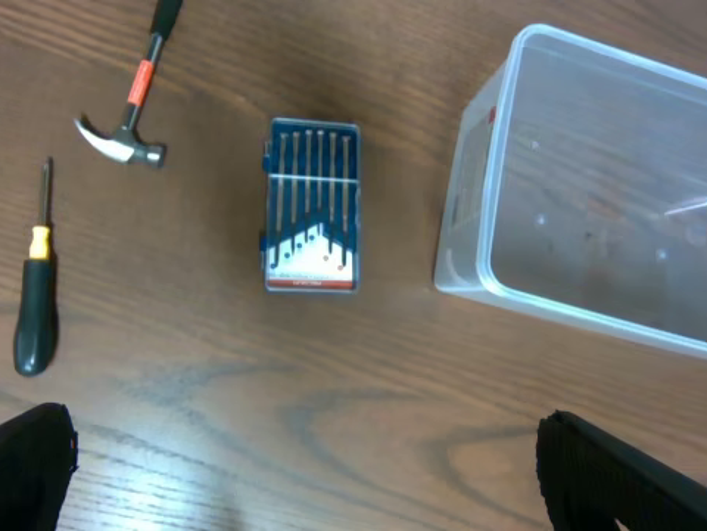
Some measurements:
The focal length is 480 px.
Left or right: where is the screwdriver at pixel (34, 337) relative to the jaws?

left

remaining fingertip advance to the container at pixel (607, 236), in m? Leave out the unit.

0.308

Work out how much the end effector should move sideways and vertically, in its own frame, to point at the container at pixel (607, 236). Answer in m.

right: 0.257 and down: 0.085

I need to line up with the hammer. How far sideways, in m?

left: 0.136

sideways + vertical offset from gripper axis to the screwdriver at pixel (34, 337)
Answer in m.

left: 0.179 and down: 0.106

